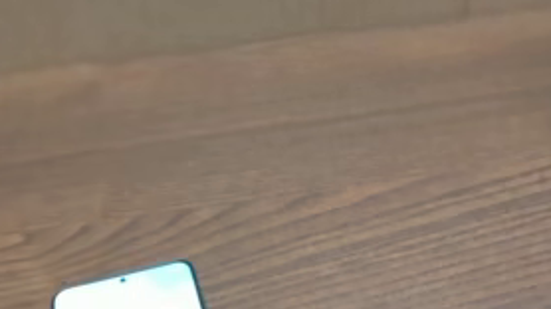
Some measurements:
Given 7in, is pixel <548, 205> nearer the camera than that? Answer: No.
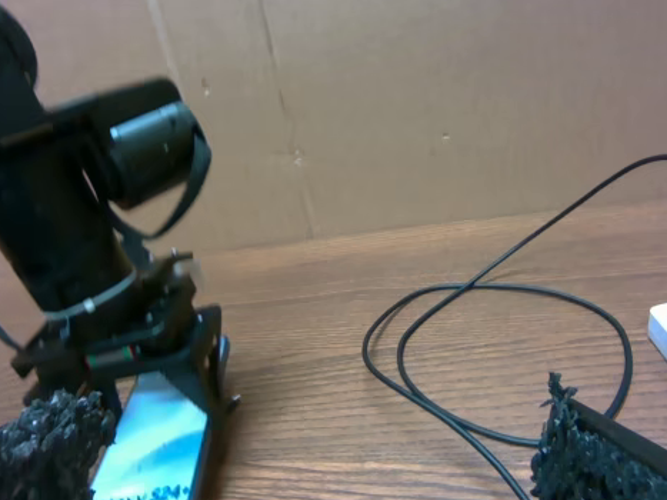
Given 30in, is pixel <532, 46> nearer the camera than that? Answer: Yes.
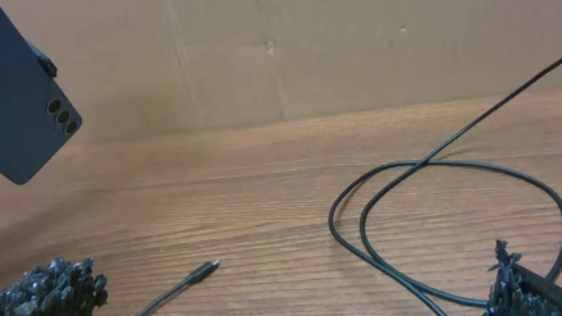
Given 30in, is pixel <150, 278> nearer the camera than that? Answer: Yes.
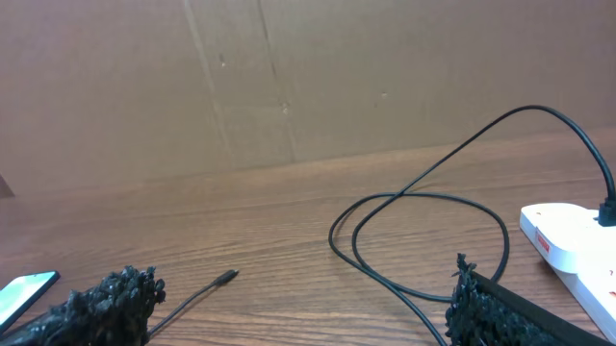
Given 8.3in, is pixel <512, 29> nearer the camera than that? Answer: No.
